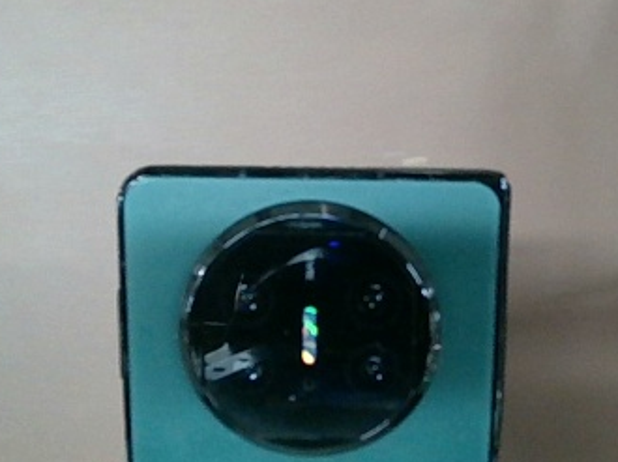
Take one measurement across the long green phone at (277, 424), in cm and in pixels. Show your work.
Real size ≈ 7.0 cm
Edge pixels: (128, 424), (497, 424)
Size in the image = 497 - 128 = 369 px
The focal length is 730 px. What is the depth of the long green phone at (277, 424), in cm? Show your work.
Depth = focal length × real size / size in the image = 730 × 7.0 / 369 = 13.8 cm
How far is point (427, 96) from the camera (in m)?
0.319
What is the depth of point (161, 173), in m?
0.131
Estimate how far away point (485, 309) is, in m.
0.135
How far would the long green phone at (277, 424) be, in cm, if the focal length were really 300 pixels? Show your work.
Depth = focal length × real size / size in the image = 300 × 7.0 / 369 = 5.7 cm
